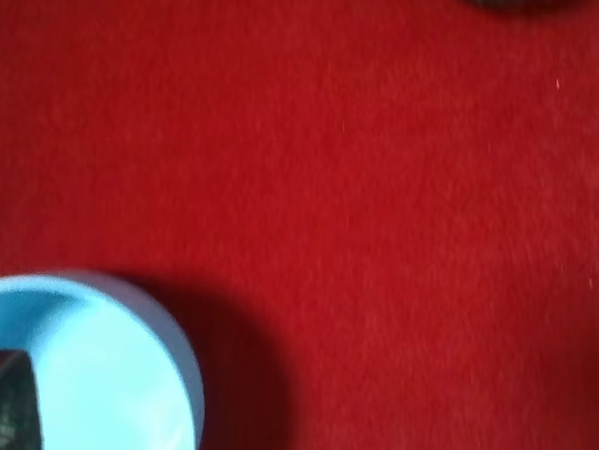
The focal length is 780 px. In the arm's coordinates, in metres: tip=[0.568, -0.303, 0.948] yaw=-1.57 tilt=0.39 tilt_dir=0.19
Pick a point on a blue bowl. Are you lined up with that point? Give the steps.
Blue bowl: pixel (113, 359)
Where the gripper would land: (339, 264)
Error right in the picture ~ -0.094 m
Error up in the picture ~ -0.040 m
Picture right, in the arm's axes = (cos(yaw), sin(yaw)) = (cos(-1.57), sin(-1.57)) = (0.001, -1.000)
Picture up, in the arm's axes = (-sin(yaw), cos(yaw)) = (1.000, 0.001)
Move = error right * picture right + error up * picture up = -0.094 * (0.001, -1.000) + (-0.040) * (1.000, 0.001) = (-0.040, 0.094) m
New position = tip + move = (0.568, -0.303) + (-0.040, 0.094) = (0.528, -0.209) m
Distance to move = sqrt((-0.040)**2 + 0.094**2) = 0.102 m
Lined up (within 0.02 m)? 0.102 >= 0.02, so no
